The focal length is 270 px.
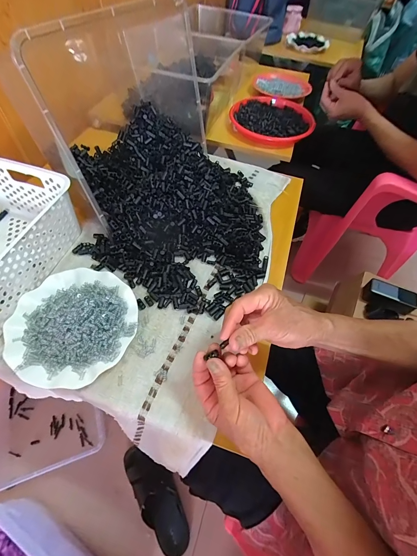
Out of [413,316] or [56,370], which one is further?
[413,316]

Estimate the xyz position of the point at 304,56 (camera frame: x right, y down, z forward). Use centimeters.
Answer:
(40.5, -93.3, 112.0)

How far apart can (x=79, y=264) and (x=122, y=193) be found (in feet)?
0.515

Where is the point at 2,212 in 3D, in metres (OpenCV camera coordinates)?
(-0.408, -0.129, 0.525)

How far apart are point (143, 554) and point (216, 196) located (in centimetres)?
83.8

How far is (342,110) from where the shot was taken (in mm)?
696

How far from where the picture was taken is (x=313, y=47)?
1.132m

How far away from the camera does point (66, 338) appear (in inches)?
14.51

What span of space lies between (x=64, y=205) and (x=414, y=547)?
1.900ft

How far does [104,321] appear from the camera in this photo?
0.390 meters

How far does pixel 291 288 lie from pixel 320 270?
250 millimetres

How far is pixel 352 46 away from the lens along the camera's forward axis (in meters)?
1.254

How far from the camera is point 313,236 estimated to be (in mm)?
999

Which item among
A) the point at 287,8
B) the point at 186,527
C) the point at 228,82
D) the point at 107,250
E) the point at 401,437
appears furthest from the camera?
the point at 287,8

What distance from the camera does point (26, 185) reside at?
18.79 inches

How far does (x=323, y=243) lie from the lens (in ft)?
3.133

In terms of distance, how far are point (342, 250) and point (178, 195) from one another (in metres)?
0.912

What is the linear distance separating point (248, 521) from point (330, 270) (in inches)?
41.87

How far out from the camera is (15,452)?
28.12 inches

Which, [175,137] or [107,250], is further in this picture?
[175,137]

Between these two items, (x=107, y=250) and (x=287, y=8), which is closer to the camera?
(x=107, y=250)

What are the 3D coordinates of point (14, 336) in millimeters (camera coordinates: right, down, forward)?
(-281, 84, 384)

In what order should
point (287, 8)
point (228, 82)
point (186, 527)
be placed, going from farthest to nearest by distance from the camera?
point (287, 8)
point (228, 82)
point (186, 527)
